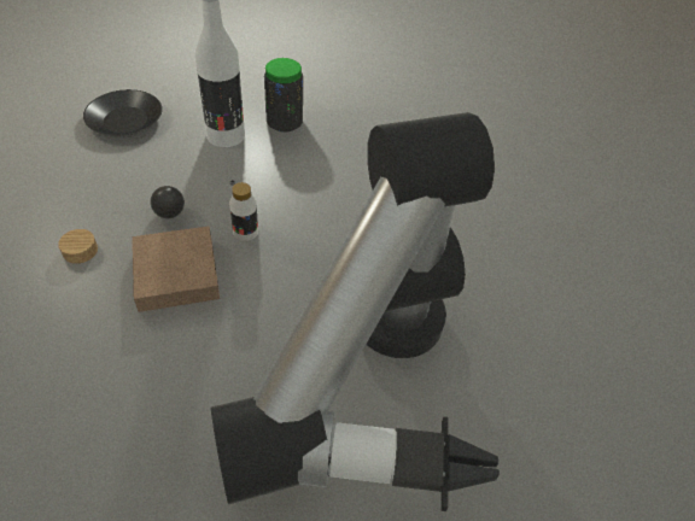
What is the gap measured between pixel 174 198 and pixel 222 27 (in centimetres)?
30.4

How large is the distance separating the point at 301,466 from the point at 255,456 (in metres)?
0.051

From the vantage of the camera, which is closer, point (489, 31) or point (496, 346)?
point (496, 346)

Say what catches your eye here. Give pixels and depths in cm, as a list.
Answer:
- bottle (244, 212): 95.9 cm
- plate (122, 112): 120.5 cm
- jar (284, 94): 112.8 cm

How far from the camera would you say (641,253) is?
1.050m

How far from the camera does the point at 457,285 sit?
31.46 inches

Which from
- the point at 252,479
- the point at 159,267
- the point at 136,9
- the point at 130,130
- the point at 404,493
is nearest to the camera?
the point at 252,479

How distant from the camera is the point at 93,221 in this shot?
1018 millimetres

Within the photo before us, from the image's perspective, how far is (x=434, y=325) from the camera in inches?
34.79

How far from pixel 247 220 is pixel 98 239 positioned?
25.7cm

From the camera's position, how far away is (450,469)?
65.3 cm

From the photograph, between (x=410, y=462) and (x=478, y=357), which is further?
(x=478, y=357)

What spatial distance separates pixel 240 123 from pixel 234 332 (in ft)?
1.481

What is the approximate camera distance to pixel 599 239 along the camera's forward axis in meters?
1.066

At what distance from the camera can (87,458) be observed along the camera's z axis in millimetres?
761

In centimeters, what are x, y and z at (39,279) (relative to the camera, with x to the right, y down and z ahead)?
(-48.5, 2.9, 93.4)

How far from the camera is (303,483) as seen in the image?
658 mm

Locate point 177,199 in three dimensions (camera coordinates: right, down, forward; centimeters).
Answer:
(-28.7, -10.3, 100.2)
